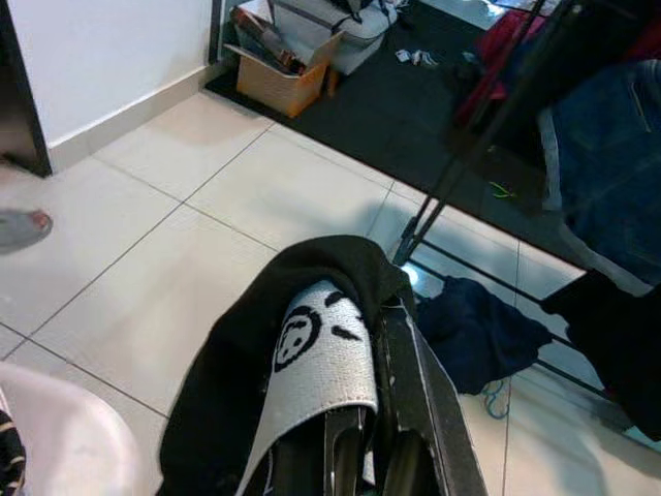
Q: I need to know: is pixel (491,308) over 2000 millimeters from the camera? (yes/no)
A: no
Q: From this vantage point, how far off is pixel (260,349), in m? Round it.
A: 0.10 meters
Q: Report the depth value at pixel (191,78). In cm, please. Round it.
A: 141 centimeters
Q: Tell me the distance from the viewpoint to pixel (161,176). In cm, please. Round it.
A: 118 centimeters
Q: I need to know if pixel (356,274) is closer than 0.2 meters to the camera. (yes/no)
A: yes
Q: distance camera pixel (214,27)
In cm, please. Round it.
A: 141 centimeters
